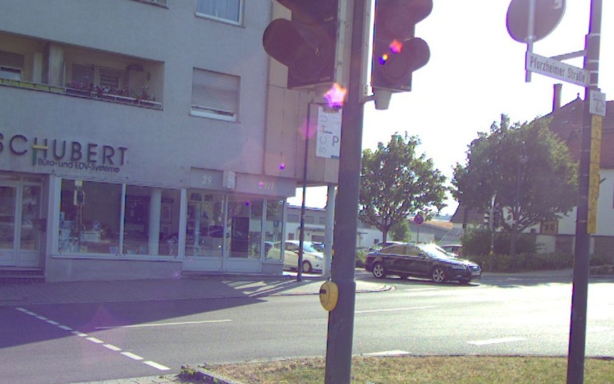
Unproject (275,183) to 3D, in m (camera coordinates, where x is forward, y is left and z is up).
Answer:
(19.57, 1.02, 0.25)

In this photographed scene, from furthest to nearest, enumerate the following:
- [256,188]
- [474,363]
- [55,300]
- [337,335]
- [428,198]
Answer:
[428,198], [256,188], [55,300], [474,363], [337,335]

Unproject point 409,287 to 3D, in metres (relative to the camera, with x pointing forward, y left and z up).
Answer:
(19.27, -3.02, -2.80)

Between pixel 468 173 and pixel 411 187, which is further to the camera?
pixel 468 173

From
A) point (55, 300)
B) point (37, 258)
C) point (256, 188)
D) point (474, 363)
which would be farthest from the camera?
point (256, 188)

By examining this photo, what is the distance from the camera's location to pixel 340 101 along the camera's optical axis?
4.45m

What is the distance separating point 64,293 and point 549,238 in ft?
128

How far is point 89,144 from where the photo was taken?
15864 mm

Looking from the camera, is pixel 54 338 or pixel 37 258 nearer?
pixel 54 338

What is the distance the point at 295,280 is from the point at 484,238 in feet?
83.2

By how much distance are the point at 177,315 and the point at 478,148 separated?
31.5 metres

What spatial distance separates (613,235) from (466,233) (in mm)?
11638

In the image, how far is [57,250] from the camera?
15303 millimetres

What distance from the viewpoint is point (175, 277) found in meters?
16.7

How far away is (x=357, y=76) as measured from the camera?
441 cm

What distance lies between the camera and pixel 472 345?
29.6 ft

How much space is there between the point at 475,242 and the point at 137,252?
2882 centimetres

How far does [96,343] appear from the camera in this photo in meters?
7.74

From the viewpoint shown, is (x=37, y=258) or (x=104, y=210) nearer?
(x=37, y=258)

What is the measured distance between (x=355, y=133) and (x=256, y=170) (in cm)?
1486

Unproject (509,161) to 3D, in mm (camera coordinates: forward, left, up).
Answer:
(38026, -11434, 1560)

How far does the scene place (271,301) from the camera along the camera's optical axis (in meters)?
13.7

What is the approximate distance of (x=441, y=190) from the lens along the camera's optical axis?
39.1 m
